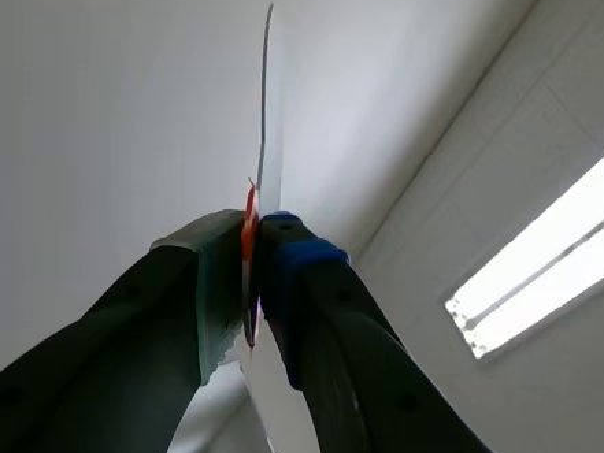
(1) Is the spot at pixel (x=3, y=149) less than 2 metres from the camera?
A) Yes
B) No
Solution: A
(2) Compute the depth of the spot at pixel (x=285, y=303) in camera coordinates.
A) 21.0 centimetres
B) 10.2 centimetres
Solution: B
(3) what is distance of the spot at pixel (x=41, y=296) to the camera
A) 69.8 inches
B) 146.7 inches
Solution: A
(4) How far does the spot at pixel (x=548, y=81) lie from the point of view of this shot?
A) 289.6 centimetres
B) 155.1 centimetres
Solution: B
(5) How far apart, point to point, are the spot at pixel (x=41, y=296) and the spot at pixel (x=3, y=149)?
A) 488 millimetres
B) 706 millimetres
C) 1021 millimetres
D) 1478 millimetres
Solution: B
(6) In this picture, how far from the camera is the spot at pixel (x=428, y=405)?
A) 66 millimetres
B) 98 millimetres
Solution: A
